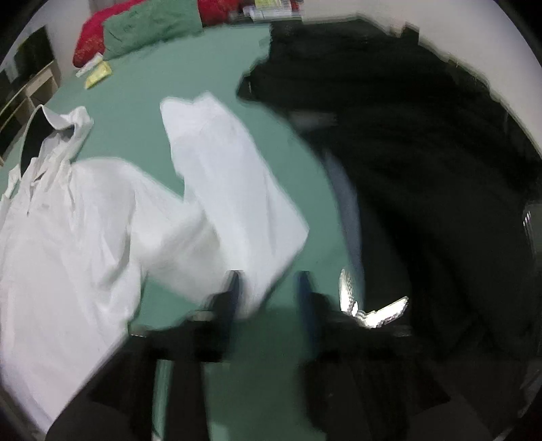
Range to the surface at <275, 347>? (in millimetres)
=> Roughly 136 millimetres
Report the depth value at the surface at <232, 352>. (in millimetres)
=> Roughly 133 millimetres
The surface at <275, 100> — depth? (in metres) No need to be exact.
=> Roughly 0.24 metres
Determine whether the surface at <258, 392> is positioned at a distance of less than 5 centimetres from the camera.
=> No
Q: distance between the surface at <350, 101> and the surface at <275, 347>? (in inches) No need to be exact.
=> Roughly 9 inches
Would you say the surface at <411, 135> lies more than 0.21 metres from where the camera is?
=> No
